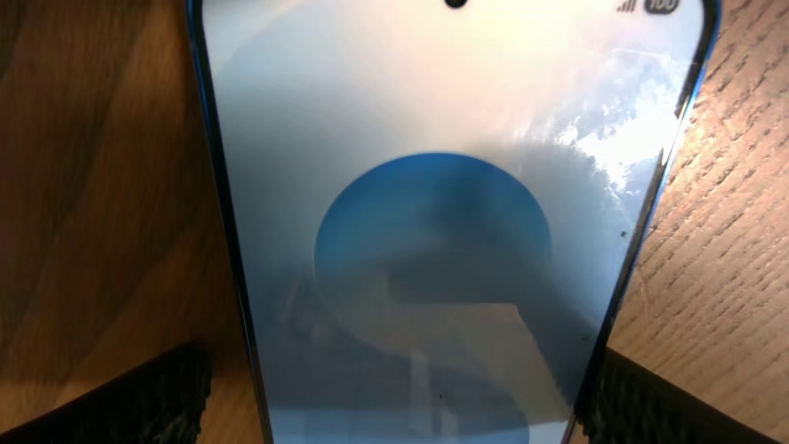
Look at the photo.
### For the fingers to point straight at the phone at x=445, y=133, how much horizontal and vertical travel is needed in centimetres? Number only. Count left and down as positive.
(-1.0, -5.5)

